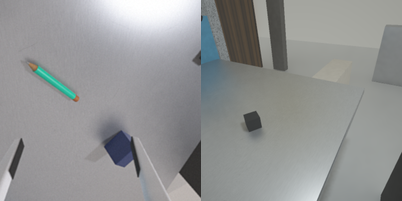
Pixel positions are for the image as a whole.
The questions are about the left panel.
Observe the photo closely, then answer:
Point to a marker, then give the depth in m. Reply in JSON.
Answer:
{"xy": [53, 81], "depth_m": 0.318}

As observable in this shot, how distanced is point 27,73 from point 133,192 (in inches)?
33.88

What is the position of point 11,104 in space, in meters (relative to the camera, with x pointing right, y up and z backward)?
(-0.149, -0.007, -0.320)

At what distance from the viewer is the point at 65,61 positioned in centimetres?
32.0

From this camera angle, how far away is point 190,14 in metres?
0.39

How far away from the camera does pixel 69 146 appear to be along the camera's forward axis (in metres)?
0.47

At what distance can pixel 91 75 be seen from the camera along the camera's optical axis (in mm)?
367

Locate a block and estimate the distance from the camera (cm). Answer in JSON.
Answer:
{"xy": [120, 149], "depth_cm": 51.6}

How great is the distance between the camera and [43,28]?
27.1 centimetres

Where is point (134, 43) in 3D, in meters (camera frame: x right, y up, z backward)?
(0.062, 0.106, -0.368)

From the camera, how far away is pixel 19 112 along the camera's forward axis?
1.110 feet

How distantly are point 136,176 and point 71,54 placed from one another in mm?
667

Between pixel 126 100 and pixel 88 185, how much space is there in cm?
36.7

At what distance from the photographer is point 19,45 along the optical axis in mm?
268

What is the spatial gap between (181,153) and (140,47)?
69.3cm

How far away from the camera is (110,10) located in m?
0.30
